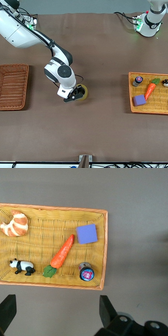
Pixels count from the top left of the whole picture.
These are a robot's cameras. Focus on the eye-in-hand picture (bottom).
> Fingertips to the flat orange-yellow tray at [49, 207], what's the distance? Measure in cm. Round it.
~38 cm
